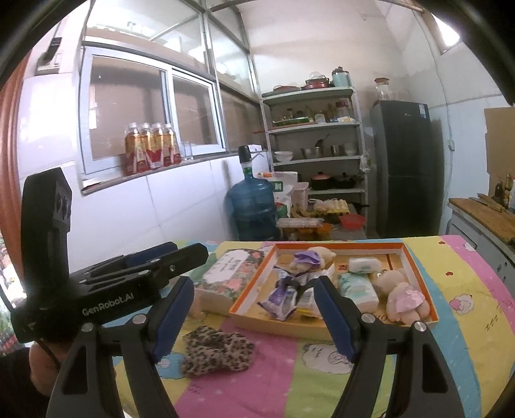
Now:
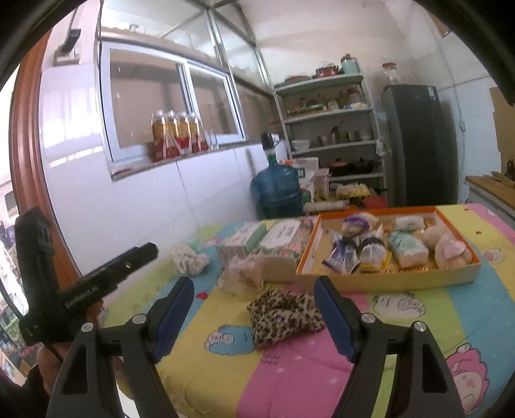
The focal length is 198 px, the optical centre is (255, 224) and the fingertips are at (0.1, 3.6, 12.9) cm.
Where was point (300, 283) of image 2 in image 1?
[234, 321]
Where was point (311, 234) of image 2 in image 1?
[258, 268]
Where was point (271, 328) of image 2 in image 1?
[195, 363]
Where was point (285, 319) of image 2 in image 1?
[207, 358]
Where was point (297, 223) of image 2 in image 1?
[245, 254]
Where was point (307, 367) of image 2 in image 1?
[224, 401]
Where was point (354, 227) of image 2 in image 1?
[302, 265]
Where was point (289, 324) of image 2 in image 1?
[211, 362]
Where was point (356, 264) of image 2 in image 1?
[292, 309]
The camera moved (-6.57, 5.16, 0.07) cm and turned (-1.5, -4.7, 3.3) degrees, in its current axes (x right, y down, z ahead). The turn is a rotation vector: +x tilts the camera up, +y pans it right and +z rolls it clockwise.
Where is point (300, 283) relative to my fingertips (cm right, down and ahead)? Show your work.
Same point in image 1: (234, 321)
Lens distortion: too large to triangulate
Estimated depth ≈ 27.2 cm
Right of the camera ≈ 6.6 cm
Down from the camera ≈ 8.6 cm
Offset = (right, down, depth) − fingertips = (6.6, 8.6, 27.2) − (0.1, 3.6, 12.9) = (6.5, 5.0, 14.3) cm
Between the fingers? no
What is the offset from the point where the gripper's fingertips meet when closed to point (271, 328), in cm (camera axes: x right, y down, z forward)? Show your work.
Same point in image 1: (195, 363)
Lens distortion: too large to triangulate
Estimated depth ≈ 19.9 cm
Right of the camera ≈ 1.9 cm
Down from the camera ≈ 11.6 cm
Offset = (right, down, depth) − fingertips = (1.9, 11.6, 19.9) − (0.1, 3.6, 12.9) = (1.8, 8.0, 7.0) cm
Between the fingers? no
